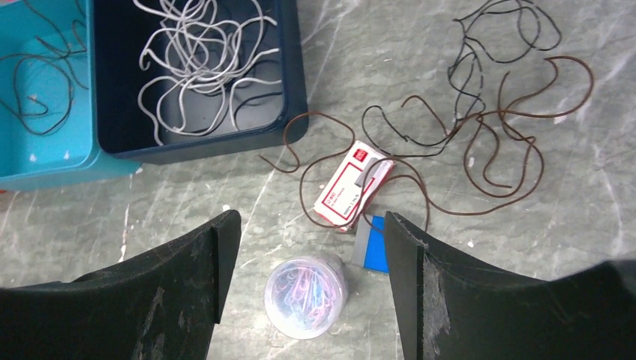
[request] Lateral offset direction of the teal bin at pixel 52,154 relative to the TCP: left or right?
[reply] left
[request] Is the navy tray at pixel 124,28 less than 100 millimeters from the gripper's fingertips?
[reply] no
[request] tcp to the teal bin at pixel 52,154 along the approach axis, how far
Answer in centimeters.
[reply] 17.8 centimeters
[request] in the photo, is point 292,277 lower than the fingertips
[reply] yes
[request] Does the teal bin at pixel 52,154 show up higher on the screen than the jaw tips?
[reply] yes
